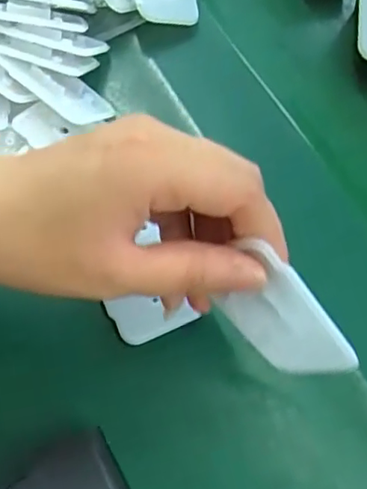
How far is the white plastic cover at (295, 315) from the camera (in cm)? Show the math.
Edge pixels: (236, 243), (353, 371)
True size ≈ 6.7 cm
Size in the image = √((353 - 236)² + (371 - 243)²) = 173 px
Focal length ≈ 580 px
Distance from the camera = focal length × true size / size in the image = 580 × 6.7 / 173 = 22.5 cm
